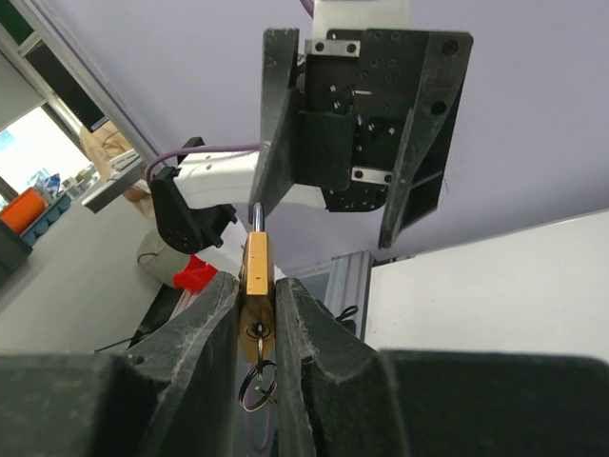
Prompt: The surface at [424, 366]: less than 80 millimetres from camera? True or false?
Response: True.

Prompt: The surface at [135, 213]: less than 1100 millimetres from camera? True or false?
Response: False.

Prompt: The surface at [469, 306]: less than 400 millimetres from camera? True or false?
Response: False.

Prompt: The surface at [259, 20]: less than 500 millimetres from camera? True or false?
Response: False.

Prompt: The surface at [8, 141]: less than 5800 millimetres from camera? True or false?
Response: True.

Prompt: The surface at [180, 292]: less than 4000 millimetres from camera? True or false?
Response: True.

